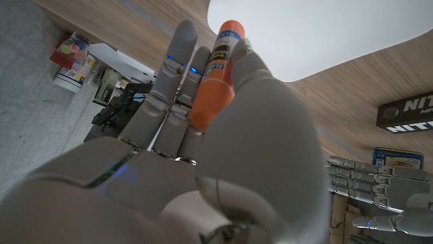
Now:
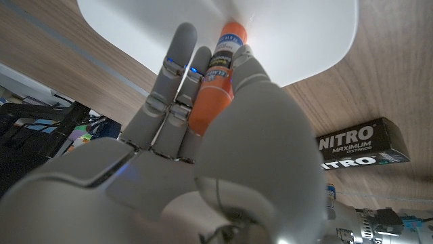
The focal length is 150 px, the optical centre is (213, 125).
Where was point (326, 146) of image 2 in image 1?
[413, 108]
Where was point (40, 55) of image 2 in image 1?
[158, 48]
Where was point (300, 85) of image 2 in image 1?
[388, 49]
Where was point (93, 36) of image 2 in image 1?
[201, 32]
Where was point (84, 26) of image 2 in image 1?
[197, 26]
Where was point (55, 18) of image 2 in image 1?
[179, 23]
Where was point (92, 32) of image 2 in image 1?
[201, 29]
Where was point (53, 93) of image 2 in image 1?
[153, 74]
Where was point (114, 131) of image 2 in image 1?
hidden
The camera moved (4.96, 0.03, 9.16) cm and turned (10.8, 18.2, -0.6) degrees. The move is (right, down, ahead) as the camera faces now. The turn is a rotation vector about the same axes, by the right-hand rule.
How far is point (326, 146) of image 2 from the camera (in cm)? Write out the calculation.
Match in image 1: (413, 108)
Lens distortion: small
With the camera's turn undone = (413, 108) rotated by (-10.8, -18.2, 0.6) degrees = (318, 139)
Shift in x = 318 - 326 = -8 px, too small to triangulate
Depth by eye ~ 25.0 cm
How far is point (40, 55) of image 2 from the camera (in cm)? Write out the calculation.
Match in image 1: (158, 48)
Lens distortion: small, but non-square pixels can throw off triangulation
Depth by eye ~ 28.1 cm
